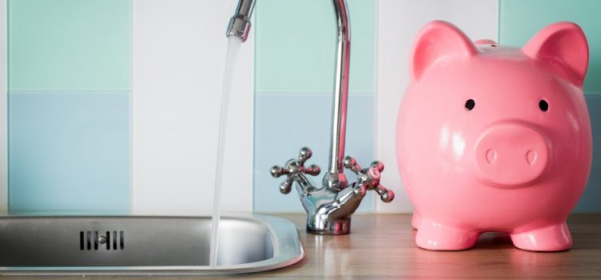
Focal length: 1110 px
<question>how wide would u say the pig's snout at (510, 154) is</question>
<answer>6.5 cm</answer>
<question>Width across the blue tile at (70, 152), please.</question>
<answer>13.5 cm</answer>
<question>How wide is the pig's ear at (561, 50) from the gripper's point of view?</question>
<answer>5.6 cm</answer>
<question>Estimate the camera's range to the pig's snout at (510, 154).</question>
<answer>98.0 cm</answer>
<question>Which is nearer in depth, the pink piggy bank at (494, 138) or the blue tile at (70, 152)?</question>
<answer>the pink piggy bank</answer>
